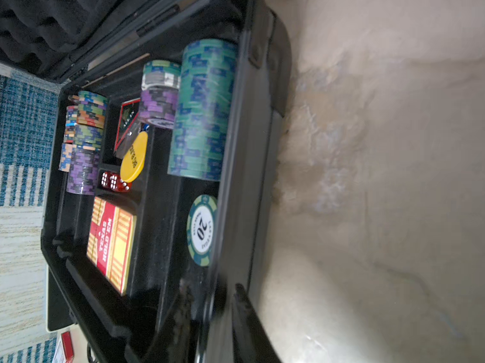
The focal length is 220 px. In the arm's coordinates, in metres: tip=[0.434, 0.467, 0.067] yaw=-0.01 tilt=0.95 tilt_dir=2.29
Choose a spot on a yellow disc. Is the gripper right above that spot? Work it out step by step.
Yellow disc: at (132, 165)
Spot straight below the gripper: (212, 300)
Gap right in the image: about -0.133 m
Gap up in the image: about 0.082 m
Image right, in the arm's axes = (cos(yaw), sin(yaw)) = (cos(-0.01), sin(-0.01)) = (1.000, -0.010)
Image up, in the arm's axes = (-sin(yaw), cos(yaw)) = (0.010, 1.000)
Move = gap right * image right + gap up * image up = -0.133 * (1.000, -0.010) + 0.082 * (0.010, 1.000) = (-0.132, 0.083) m
Target = tip + move = (0.434, 0.467) + (-0.132, 0.083) = (0.302, 0.550) m
Length of the move = sqrt((-0.132)^2 + 0.083^2) = 0.156 m
Lined up (within 0.02 m)? 0.156 >= 0.02, so no
